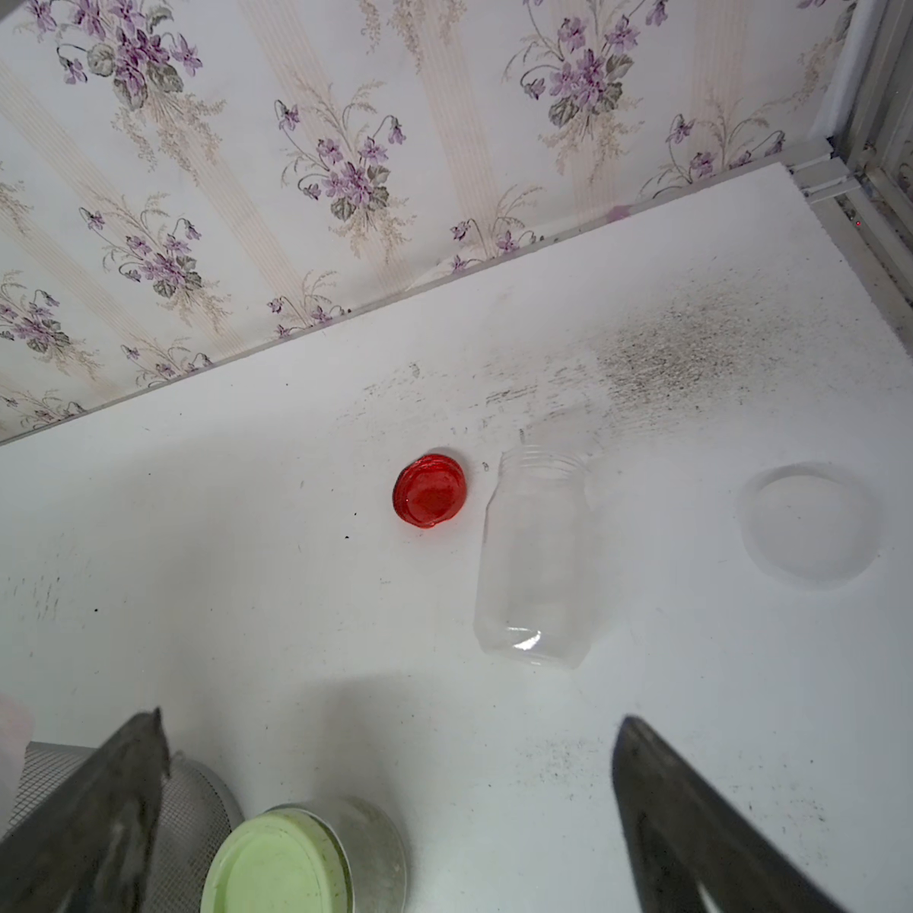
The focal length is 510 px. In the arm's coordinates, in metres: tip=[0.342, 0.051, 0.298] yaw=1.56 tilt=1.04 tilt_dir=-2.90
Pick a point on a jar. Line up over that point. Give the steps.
Jar: pixel (532, 610)
Spot straight below the gripper: (568, 764)
Error right in the picture ≈ -0.010 m
Error up in the picture ≈ 0.091 m
Picture right, in the arm's axes = (cos(yaw), sin(yaw)) = (cos(1.56), sin(1.56)) = (0.011, 1.000)
Picture up, in the arm's axes = (-sin(yaw), cos(yaw)) = (-1.000, 0.011)
Move = error right × picture right + error up × picture up = -0.010 × (0.011, 1.000) + 0.091 × (-1.000, 0.011) = (-0.091, -0.009) m
New position = tip + move = (0.342, 0.051) + (-0.091, -0.009) = (0.251, 0.042) m
Length of the move = √((-0.091)² + (-0.009)²) = 0.091 m
Lined up already (within 0.02 m)? 0.091 ≥ 0.02, so no
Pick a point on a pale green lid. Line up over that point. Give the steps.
Pale green lid: pixel (278, 870)
Spot straight below the gripper: (568, 764)
Error right in the picture ≈ -0.144 m
Error up in the picture ≈ -0.047 m
Picture right, in the arm's axes = (cos(yaw), sin(yaw)) = (cos(1.56), sin(1.56)) = (0.011, 1.000)
Picture up, in the arm's axes = (-sin(yaw), cos(yaw)) = (-1.000, 0.011)
Move = error right × picture right + error up × picture up = -0.144 × (0.011, 1.000) + (-0.047) × (-1.000, 0.011) = (0.045, -0.145) m
New position = tip + move = (0.342, 0.051) + (0.045, -0.145) = (0.387, -0.094) m
Length of the move = √(0.045² + (-0.145)²) = 0.152 m
Lined up already (within 0.02 m)? 0.152 ≥ 0.02, so no
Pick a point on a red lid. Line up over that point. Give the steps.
Red lid: pixel (431, 489)
Spot straight below the gripper: (568, 764)
Error right in the picture ≈ -0.080 m
Error up in the picture ≈ 0.194 m
Picture right, in the arm's axes = (cos(yaw), sin(yaw)) = (cos(1.56), sin(1.56)) = (0.011, 1.000)
Picture up, in the arm's axes = (-sin(yaw), cos(yaw)) = (-1.000, 0.011)
Move = error right × picture right + error up × picture up = -0.080 × (0.011, 1.000) + 0.194 × (-1.000, 0.011) = (-0.195, -0.078) m
New position = tip + move = (0.342, 0.051) + (-0.195, -0.078) = (0.147, -0.027) m
Length of the move = √((-0.195)² + (-0.078)²) = 0.210 m
Lined up already (within 0.02 m)? 0.210 ≥ 0.02, so no
